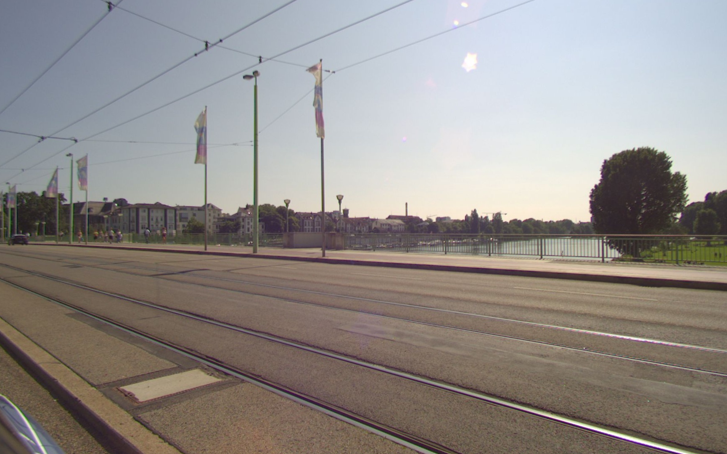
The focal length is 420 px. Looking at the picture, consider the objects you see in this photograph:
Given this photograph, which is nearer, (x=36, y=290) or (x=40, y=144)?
(x=36, y=290)

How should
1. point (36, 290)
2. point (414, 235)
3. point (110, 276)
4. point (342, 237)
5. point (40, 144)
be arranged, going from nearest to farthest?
point (36, 290), point (110, 276), point (40, 144), point (414, 235), point (342, 237)

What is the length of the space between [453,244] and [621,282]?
1005 centimetres

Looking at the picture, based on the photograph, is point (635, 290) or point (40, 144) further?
point (40, 144)

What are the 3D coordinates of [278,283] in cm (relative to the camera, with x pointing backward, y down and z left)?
(-1135, 147, 230)

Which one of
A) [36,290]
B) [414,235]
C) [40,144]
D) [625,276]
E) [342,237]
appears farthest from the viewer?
[342,237]

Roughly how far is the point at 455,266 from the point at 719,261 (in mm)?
9090

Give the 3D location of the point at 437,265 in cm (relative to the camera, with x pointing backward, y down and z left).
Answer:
(-1646, 148, -290)

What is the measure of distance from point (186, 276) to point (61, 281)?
3.41 m

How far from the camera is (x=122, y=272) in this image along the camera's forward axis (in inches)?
588

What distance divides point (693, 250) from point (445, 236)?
10.2m

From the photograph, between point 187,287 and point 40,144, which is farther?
point 40,144

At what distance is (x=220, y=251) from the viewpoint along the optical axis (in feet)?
98.6

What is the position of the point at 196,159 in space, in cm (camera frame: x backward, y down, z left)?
(-2873, -449, 1142)

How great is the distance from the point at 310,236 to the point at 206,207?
7.56 metres

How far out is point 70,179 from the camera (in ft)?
166

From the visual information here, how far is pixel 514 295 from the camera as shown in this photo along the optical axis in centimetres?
939

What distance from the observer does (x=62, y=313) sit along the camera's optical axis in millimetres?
7175

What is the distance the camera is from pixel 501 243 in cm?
2004

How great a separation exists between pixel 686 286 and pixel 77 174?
53.7 m

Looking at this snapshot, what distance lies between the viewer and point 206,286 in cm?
1074

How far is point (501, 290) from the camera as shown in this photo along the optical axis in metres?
10.5

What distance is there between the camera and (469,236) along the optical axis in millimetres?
21087
